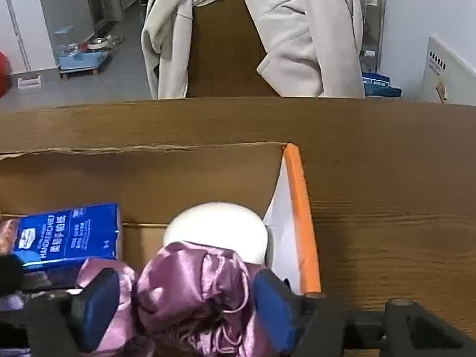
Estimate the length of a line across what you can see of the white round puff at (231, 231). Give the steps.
Actual size ≈ 5.8 cm
Endpoints: (172, 219), (269, 239)
Apparent size = √((269 − 172)² + (239 − 219)²) = 99 px
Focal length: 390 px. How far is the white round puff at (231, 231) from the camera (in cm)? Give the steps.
Depth = focal length × actual size / apparent size = 390 × 5.8 / 99 = 22.8 cm
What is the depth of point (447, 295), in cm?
19.7
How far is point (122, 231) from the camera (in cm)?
25.5
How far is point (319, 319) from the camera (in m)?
0.08
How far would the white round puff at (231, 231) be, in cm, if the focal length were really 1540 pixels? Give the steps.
Depth = focal length × actual size / apparent size = 1540 × 5.8 / 99 = 90.2 cm
